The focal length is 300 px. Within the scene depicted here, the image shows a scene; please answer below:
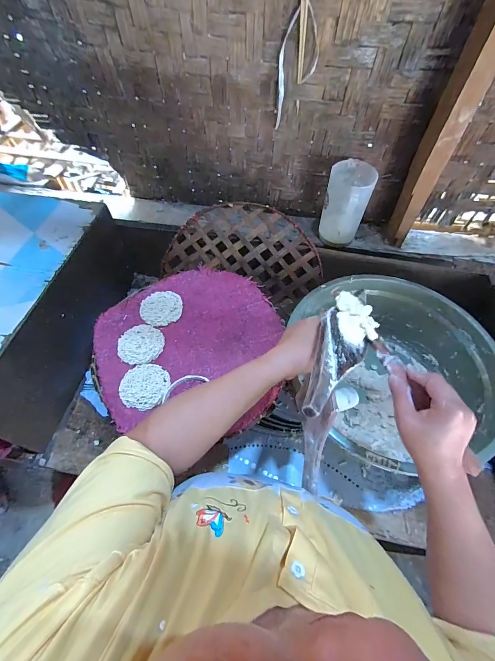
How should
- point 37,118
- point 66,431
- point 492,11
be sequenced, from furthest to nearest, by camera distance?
1. point 37,118
2. point 66,431
3. point 492,11

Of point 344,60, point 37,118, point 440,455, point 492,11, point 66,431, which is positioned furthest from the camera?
point 37,118

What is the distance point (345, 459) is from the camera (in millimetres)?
638

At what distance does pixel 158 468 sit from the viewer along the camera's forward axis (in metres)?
0.32

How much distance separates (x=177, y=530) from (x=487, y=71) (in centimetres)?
78.1

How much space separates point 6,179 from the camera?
39.50 inches

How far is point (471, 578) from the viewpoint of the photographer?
0.30 metres

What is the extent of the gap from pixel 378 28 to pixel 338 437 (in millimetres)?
718

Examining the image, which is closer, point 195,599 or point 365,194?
point 195,599

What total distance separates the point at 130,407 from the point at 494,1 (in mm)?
835

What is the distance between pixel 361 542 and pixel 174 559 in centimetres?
19.7

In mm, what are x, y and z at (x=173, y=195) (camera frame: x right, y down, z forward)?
(-229, -417, 935)

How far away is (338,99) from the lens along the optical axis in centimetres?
64.0

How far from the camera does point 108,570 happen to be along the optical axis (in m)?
0.20

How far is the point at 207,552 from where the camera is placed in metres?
0.24

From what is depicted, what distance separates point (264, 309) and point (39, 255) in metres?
0.48

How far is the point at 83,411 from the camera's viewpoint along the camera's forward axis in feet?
2.25

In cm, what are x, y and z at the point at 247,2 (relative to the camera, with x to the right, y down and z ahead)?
(0.0, -58.0, 53.6)

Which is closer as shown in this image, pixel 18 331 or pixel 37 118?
pixel 18 331

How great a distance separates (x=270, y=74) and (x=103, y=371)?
67.1 cm

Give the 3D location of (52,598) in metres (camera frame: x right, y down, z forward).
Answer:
(-0.117, 0.161, 0.182)

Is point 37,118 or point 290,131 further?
point 37,118

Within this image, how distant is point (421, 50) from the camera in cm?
55.6
